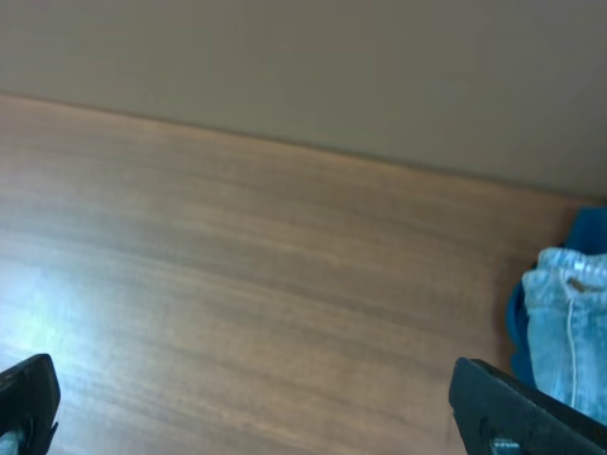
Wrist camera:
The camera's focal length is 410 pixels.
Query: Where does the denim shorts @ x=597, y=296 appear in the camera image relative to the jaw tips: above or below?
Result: Above.
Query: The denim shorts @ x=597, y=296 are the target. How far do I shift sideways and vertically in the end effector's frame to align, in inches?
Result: Right by 12.8 inches, then down by 6.1 inches.
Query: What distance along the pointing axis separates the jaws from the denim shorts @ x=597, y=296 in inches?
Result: 10.3 inches.
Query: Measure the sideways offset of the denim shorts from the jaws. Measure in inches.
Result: Right by 12.8 inches.
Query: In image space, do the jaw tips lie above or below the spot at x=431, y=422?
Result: Above.
